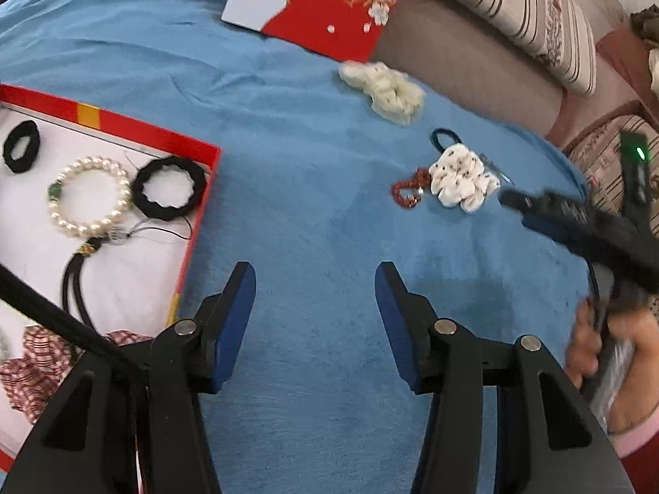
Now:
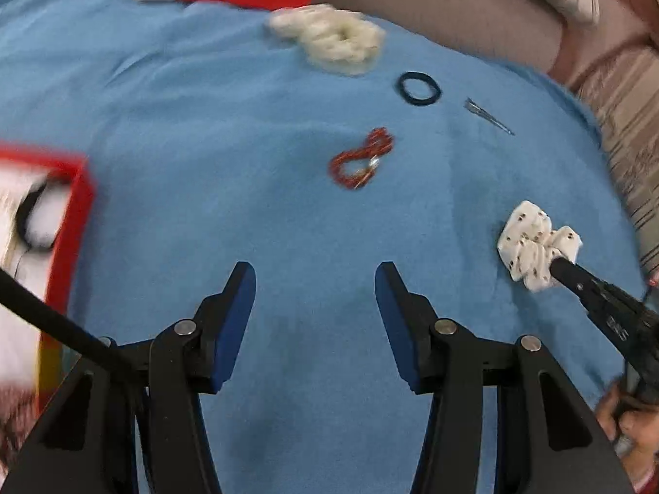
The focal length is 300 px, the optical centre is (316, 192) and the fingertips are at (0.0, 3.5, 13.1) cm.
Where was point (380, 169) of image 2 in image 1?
[424, 198]
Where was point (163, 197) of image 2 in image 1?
[278, 195]
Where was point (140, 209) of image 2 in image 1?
[257, 201]
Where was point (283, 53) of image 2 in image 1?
[352, 99]
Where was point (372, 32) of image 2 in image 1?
[416, 92]
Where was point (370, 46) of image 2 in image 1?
[415, 104]
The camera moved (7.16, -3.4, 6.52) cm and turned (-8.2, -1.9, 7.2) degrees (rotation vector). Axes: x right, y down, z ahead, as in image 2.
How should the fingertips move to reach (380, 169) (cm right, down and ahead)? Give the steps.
Match in image 1: (424, 198)
Lens distortion: too large to triangulate
Depth by eye ≈ 23.4 cm
Right of the camera = (x − centre x) × depth / focal length = (380 − 316) × 23.4 / 300 = 5.0 cm
Down from the camera = (y − centre y) × depth / focal length = (169 − 192) × 23.4 / 300 = -1.8 cm
Offset = (right, down, depth) − fingertips = (5.0, -1.8, 23.4) − (0.0, 3.5, 13.1) = (5.0, -5.3, 10.3) cm
Between the fingers? no
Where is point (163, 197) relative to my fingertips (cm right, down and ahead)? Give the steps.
Match in image 1: (278, 195)
Lens distortion: too large to triangulate
Depth by eye ≈ 17.4 cm
Right of the camera ≈ -9.8 cm
Down from the camera ≈ 0.3 cm
Offset = (right, down, depth) − fingertips = (-9.8, 0.3, 17.4) − (0.0, 3.5, 13.1) = (-9.8, -3.2, 4.3) cm
Between the fingers? no
